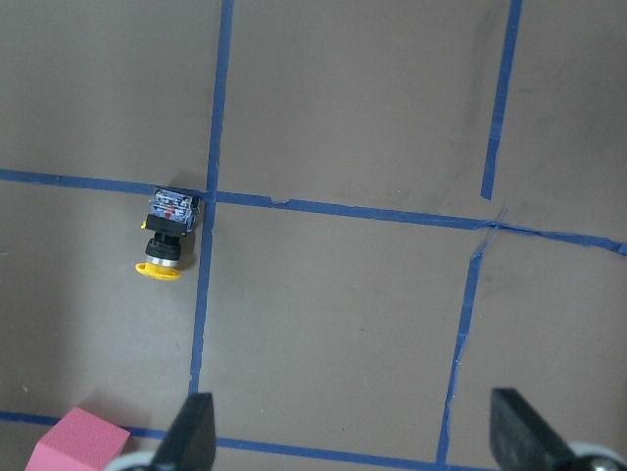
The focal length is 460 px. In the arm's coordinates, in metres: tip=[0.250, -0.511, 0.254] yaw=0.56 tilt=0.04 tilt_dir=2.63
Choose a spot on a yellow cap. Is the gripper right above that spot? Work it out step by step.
Yellow cap: pixel (168, 274)
Where the gripper would land: (337, 282)
Gap right in the picture: about -0.145 m
Gap up in the picture: about 0.013 m
Picture right, in the arm's axes = (cos(yaw), sin(yaw)) = (cos(0.56), sin(0.56)) = (0.847, 0.531)
Picture up, in the arm's axes = (-sin(yaw), cos(yaw)) = (-0.531, 0.847)
Move = gap right * picture right + gap up * picture up = -0.145 * (0.847, 0.531) + 0.013 * (-0.531, 0.847) = (-0.130, -0.066) m
Goal = tip + move = (0.250, -0.511) + (-0.130, -0.066) = (0.120, -0.577) m
Length of the move = sqrt((-0.130)^2 + (-0.066)^2) = 0.146 m
Lined up (within 0.02 m)? 0.146 >= 0.02, so no
